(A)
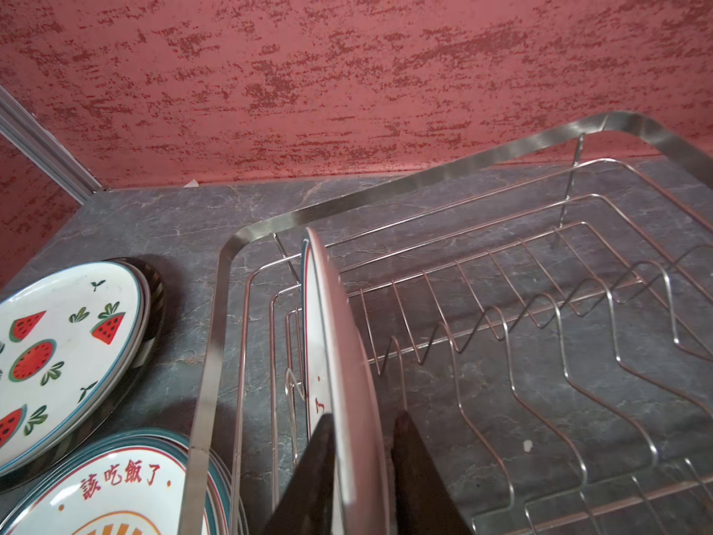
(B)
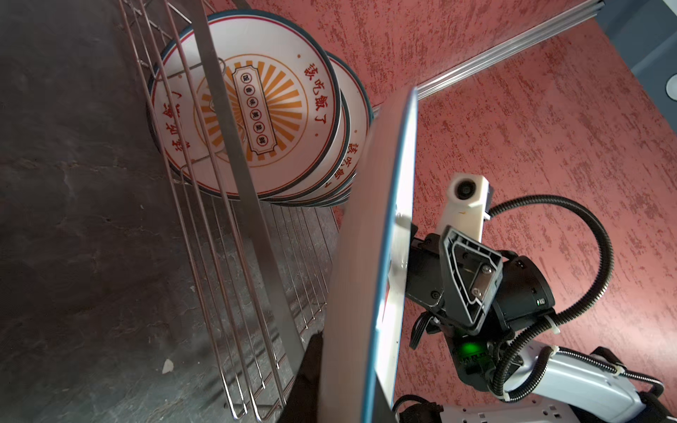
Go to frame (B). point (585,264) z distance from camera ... 64.1 cm
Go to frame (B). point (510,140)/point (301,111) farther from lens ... point (510,140)
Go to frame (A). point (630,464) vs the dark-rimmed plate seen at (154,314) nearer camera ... point (630,464)
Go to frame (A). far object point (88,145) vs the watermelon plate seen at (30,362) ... point (88,145)
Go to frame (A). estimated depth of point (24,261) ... 49.6 cm
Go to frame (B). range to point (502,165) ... 73.3 cm
